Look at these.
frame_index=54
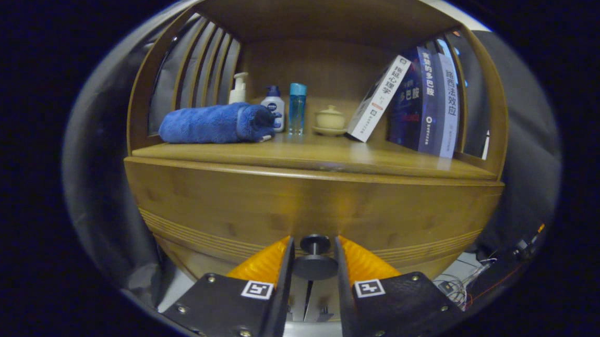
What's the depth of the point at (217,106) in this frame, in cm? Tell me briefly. The point at (217,106) sits 21.1 cm from the camera.
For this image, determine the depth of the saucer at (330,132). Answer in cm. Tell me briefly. The saucer at (330,132) is at a depth of 36.6 cm.
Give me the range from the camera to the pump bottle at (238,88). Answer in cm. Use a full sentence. The pump bottle at (238,88) has a depth from the camera of 37.4 cm.
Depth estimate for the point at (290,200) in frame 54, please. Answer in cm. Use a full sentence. The estimated depth of the point at (290,200) in frame 54 from the camera is 12.9 cm.
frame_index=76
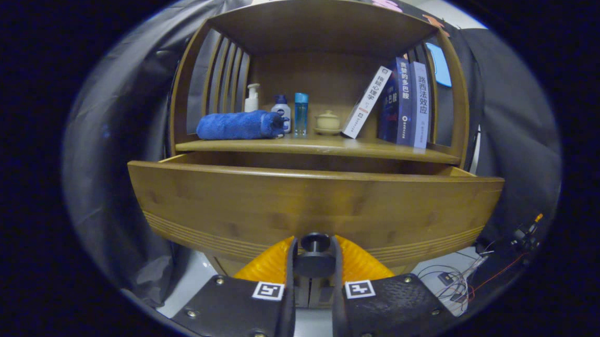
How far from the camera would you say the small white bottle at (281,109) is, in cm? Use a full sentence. Seen from the camera, the small white bottle at (281,109) lies at a depth of 49.0 cm.
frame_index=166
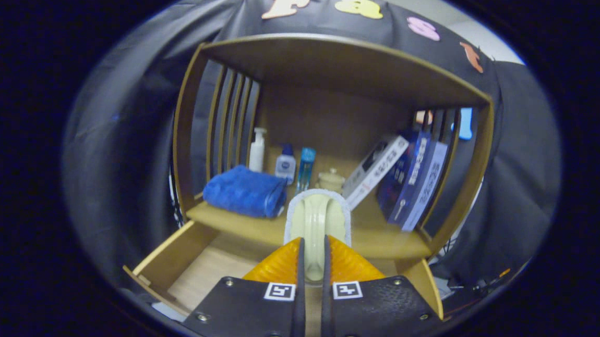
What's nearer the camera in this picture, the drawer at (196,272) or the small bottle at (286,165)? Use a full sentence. Of the drawer at (196,272) and the small bottle at (286,165), the one in front from the camera's view is the drawer.
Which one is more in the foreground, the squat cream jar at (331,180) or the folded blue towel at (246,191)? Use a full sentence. Of the two, the squat cream jar at (331,180) and the folded blue towel at (246,191), the one nearest the camera is the folded blue towel.
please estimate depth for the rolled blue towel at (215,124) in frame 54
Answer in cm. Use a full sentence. The distance from the camera to the rolled blue towel at (215,124) in frame 54 is 19.2 cm.
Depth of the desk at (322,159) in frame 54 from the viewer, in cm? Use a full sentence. The estimated depth of the desk at (322,159) in frame 54 from the camera is 14.0 cm.
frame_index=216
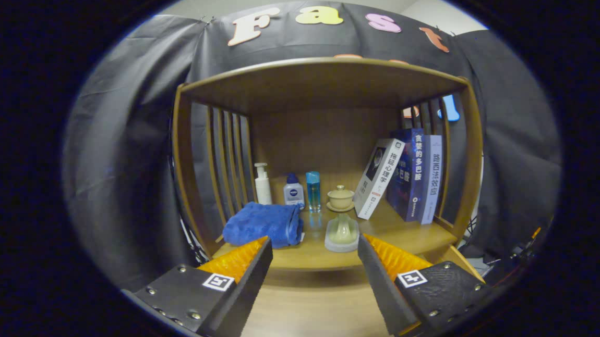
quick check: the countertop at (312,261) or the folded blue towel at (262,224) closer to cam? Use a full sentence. Between the countertop at (312,261) and the folded blue towel at (262,224), the one more in the foreground is the countertop.
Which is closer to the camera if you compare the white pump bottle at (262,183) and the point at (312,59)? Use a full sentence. Of the point at (312,59) and the white pump bottle at (262,183), the one nearer the lens is the point at (312,59).
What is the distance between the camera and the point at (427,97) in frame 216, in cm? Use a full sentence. The point at (427,97) in frame 216 lies at roughly 30.8 cm from the camera.
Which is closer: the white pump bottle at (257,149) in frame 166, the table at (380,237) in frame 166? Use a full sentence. The nearer to the camera, of the white pump bottle at (257,149) in frame 166 and the table at (380,237) in frame 166, is the table.
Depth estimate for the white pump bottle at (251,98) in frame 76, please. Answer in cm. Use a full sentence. The white pump bottle at (251,98) in frame 76 lies at roughly 48.0 cm from the camera.
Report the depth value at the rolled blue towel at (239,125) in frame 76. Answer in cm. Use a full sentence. Along the camera's viewing axis, the rolled blue towel at (239,125) in frame 76 is 29.4 cm out.
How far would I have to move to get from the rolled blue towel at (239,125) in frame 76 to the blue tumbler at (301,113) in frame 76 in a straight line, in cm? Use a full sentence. The rolled blue towel at (239,125) in frame 76 and the blue tumbler at (301,113) in frame 76 are 24.0 cm apart.
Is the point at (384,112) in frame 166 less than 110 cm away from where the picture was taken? yes
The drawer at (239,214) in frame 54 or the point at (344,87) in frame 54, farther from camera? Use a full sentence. Between the drawer at (239,214) in frame 54 and the point at (344,87) in frame 54, the one lying at greater depth is the point at (344,87) in frame 54.
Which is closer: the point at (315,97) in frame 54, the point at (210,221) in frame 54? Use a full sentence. In the depth comparison of the point at (315,97) in frame 54 and the point at (210,221) in frame 54, the closer one is the point at (210,221) in frame 54.
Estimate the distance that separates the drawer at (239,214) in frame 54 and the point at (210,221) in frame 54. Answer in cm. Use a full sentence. From the drawer at (239,214) in frame 54 to the point at (210,221) in frame 54 it is 3.8 cm.
